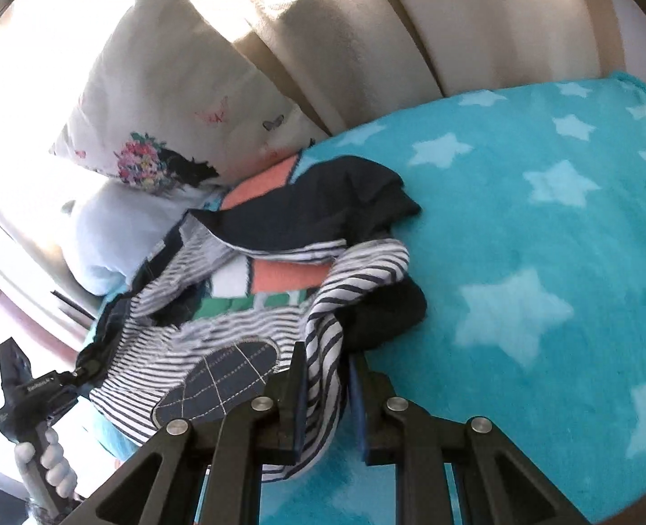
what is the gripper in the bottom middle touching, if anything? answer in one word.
clothing
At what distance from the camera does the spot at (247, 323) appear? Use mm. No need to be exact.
It's about 196 mm away.
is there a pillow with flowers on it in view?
yes, there is
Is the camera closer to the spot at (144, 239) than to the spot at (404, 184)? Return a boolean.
False
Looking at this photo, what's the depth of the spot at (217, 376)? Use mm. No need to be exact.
It's about 173 mm away.
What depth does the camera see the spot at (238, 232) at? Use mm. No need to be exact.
I'd say 252 mm.
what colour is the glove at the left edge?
the glove is white.
